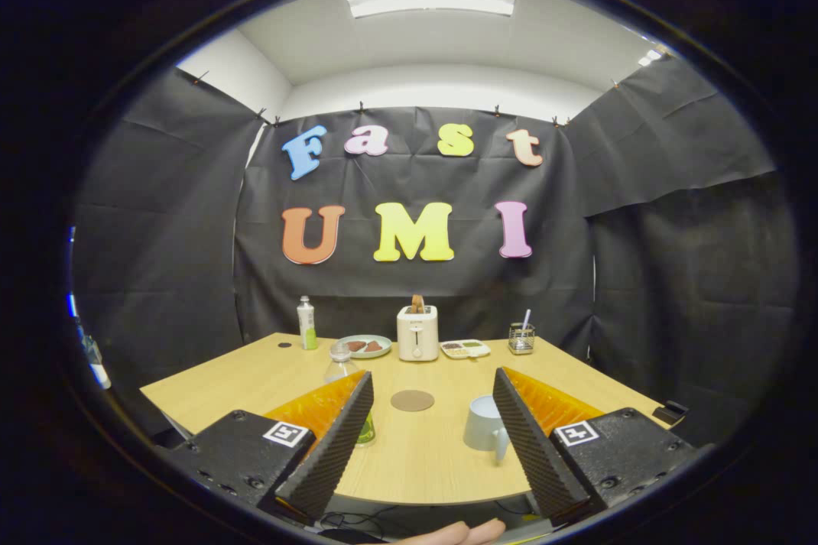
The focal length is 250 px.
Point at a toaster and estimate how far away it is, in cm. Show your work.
Location: (414, 324)
Edges: (397, 333), (437, 333)
Size in the image = 437 - 397 = 40 px
Actual size ≈ 12.4 cm
Distance = focal length * actual size / size in the image = 250 * 12.4 / 40 = 77.5 cm
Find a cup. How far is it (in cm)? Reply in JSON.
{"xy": [485, 435], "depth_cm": 28.5}
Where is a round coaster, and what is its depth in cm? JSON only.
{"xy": [410, 400], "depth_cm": 47.4}
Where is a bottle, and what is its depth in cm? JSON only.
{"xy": [305, 310], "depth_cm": 77.8}
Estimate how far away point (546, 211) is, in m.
1.108
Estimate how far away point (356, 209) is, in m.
1.053
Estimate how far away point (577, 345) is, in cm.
107.8
